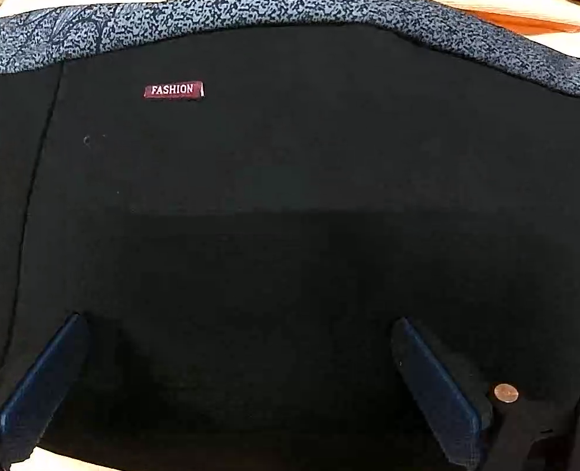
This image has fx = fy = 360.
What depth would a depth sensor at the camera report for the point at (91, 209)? 4.8 in.
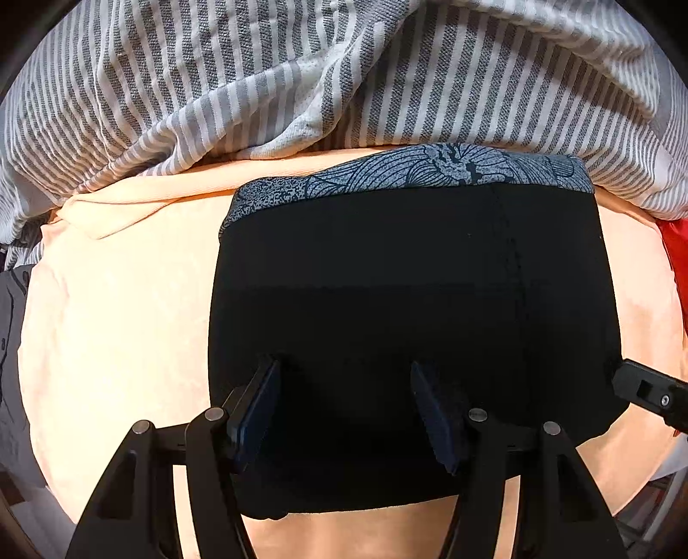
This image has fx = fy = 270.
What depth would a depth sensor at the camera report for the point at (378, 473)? 3.9 in.
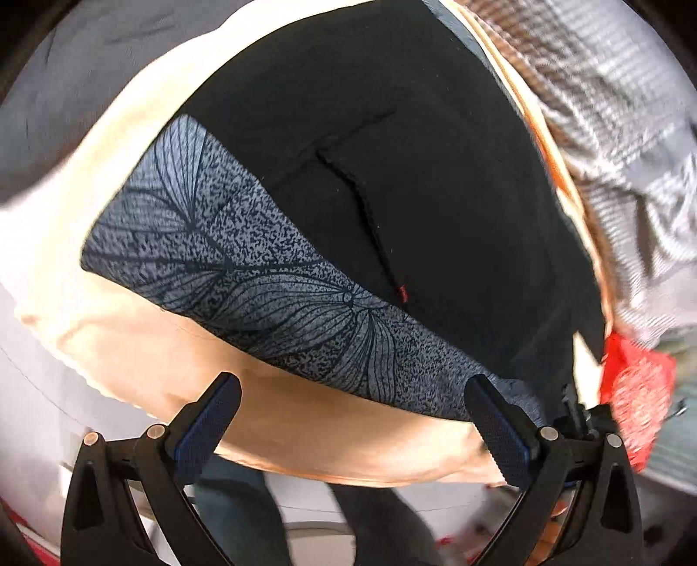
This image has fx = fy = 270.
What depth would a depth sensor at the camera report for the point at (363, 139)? 5.1 in.
